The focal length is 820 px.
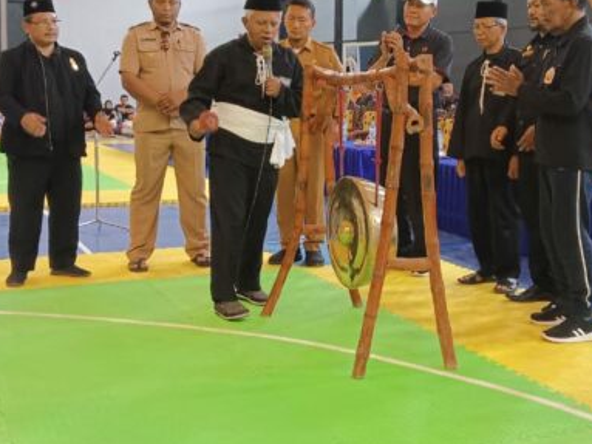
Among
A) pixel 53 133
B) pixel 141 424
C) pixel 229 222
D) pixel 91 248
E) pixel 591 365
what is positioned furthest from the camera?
pixel 91 248

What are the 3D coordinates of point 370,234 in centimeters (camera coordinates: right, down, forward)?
(31, 5, 346)

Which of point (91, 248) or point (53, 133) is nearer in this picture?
point (53, 133)

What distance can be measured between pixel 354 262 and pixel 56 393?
1315mm

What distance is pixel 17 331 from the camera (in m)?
3.94

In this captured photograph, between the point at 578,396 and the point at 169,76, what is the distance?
10.9 feet

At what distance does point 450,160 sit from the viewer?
6.93m

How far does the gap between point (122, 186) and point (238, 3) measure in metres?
8.81

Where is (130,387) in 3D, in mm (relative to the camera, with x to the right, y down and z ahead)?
(-630, 630, 3210)

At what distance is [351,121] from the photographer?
9.67m

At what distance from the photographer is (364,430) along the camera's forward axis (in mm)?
2798

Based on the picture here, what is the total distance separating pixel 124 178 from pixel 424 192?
7309 millimetres

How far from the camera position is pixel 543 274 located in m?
4.43

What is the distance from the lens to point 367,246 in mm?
3487

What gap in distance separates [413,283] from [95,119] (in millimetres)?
2191

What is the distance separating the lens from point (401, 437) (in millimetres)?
2742

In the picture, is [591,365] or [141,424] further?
[591,365]

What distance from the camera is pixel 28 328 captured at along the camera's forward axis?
3.99m

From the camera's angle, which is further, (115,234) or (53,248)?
(115,234)

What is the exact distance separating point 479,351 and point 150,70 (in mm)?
2888

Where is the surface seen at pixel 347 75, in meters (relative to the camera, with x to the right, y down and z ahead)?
(0.23, -0.65, 3.60)

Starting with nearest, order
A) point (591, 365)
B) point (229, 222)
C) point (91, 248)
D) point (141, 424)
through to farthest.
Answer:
point (141, 424) → point (591, 365) → point (229, 222) → point (91, 248)

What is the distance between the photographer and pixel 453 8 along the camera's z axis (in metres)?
14.3
